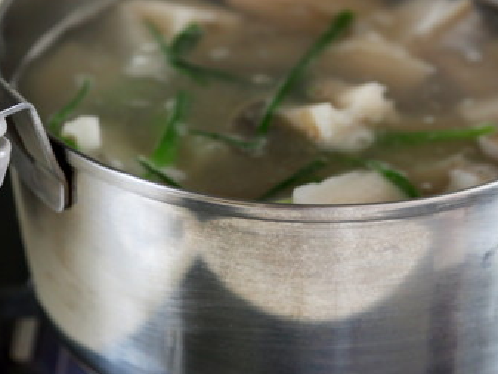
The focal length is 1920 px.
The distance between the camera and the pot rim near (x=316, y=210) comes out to 59.0 cm.
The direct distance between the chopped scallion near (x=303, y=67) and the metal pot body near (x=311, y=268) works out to 16.5 cm.
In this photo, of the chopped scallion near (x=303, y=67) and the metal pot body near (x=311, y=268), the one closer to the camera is the metal pot body.
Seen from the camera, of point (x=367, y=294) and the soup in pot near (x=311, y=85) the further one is the soup in pot near (x=311, y=85).
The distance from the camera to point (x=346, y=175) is 67.4 cm.
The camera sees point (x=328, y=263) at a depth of 60.2 cm.
